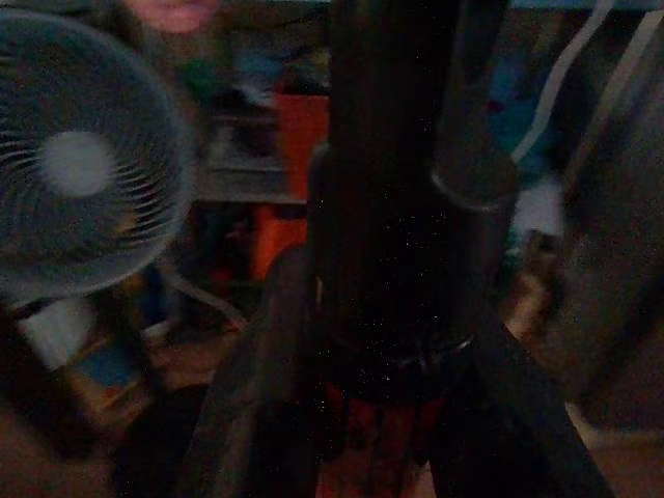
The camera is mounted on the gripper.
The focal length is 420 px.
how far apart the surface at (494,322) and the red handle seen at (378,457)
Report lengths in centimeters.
2.9 cm
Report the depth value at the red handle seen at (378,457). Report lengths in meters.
0.069 m
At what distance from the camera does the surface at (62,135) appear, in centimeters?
39.7 cm
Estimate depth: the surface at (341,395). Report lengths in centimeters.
6.2 cm
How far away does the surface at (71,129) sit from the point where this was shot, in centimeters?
40.0 cm
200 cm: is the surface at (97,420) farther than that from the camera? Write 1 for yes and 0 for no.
0
